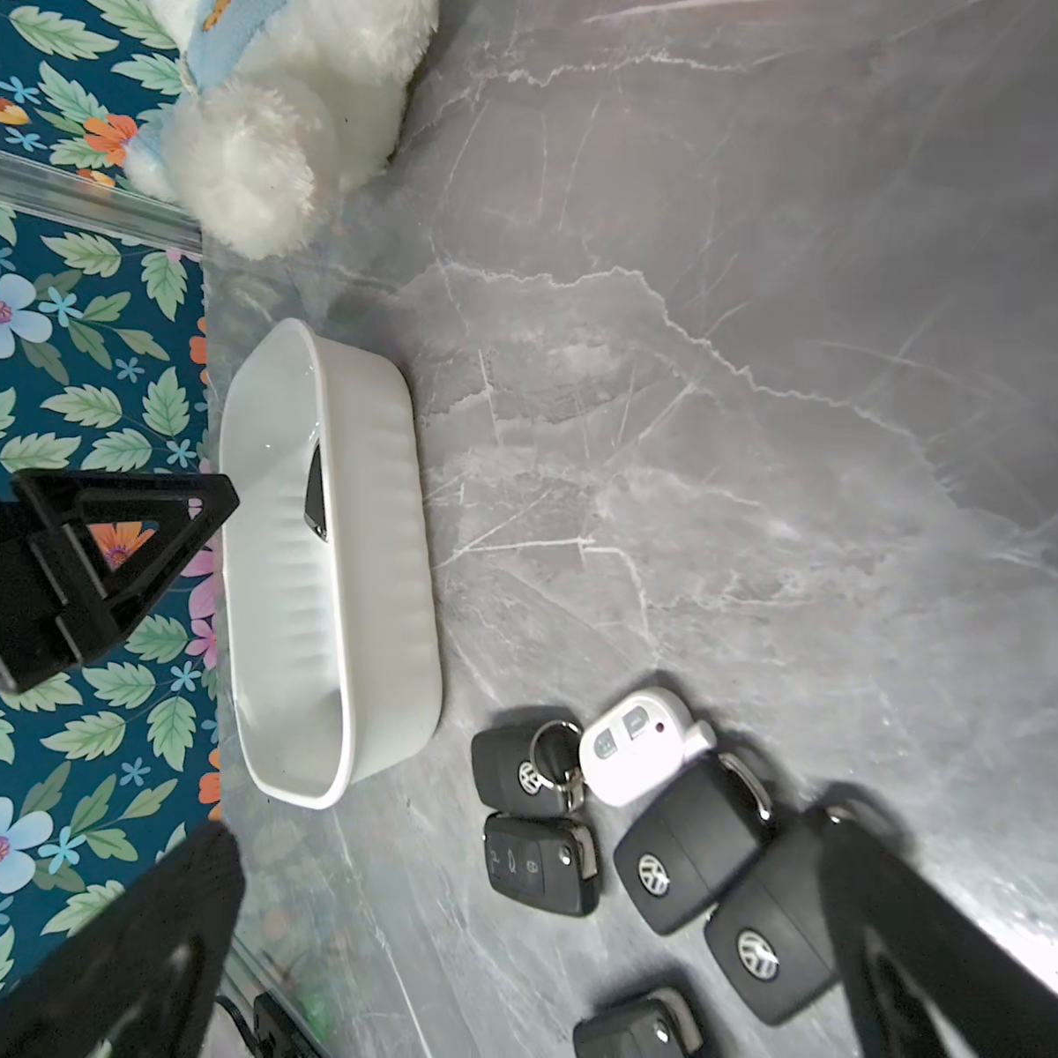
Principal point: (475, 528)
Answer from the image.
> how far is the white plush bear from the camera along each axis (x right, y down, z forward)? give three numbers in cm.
(-9.6, -15.0, 24.9)
